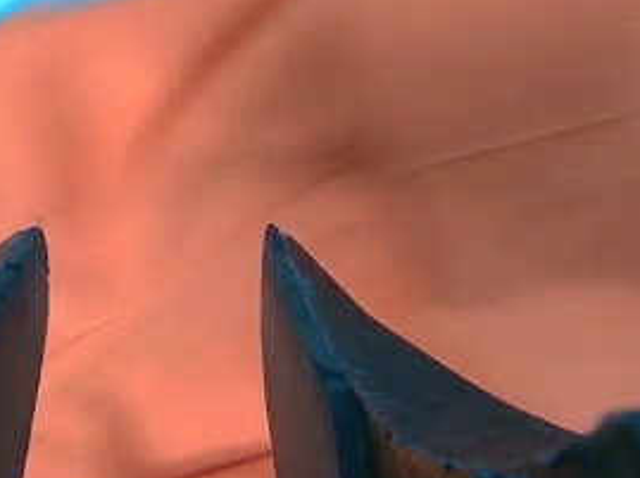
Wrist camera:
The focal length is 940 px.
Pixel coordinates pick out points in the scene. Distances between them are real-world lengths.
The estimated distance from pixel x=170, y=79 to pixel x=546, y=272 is 10 cm.
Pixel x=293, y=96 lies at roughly 21 cm from the camera.
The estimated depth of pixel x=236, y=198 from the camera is 22 cm.
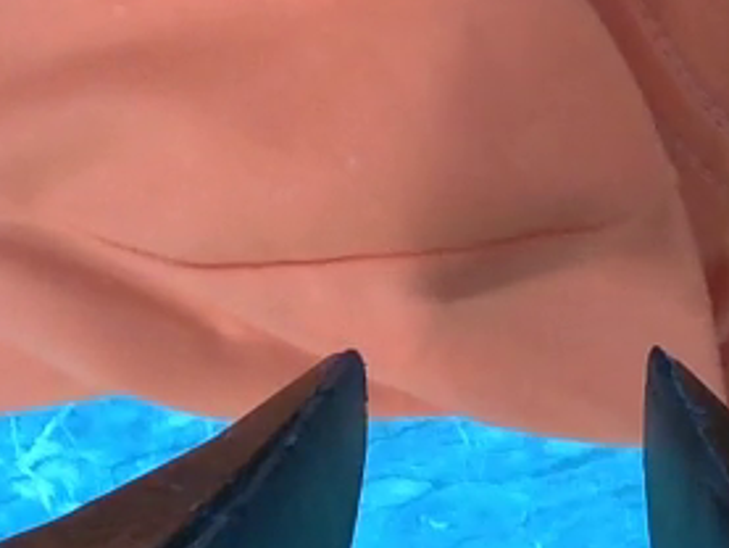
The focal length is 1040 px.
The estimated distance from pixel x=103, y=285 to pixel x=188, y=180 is 3 cm.
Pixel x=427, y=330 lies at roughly 18 cm from the camera.
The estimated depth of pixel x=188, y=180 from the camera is 18 cm.
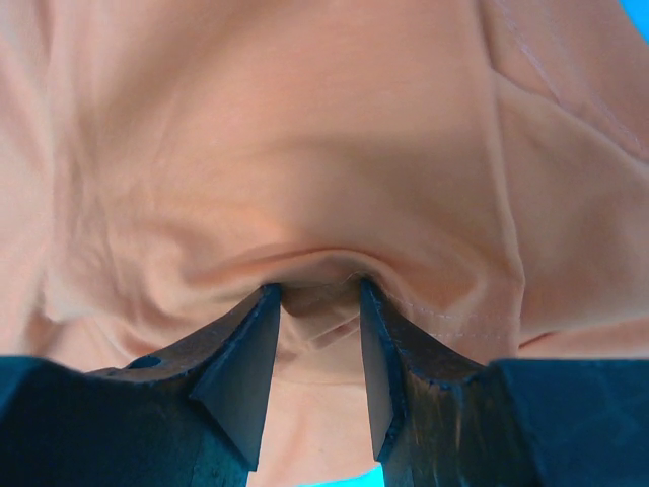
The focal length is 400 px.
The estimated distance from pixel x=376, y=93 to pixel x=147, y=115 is 7 cm.
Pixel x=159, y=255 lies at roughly 15 cm from the camera.
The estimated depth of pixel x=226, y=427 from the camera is 8 cm.
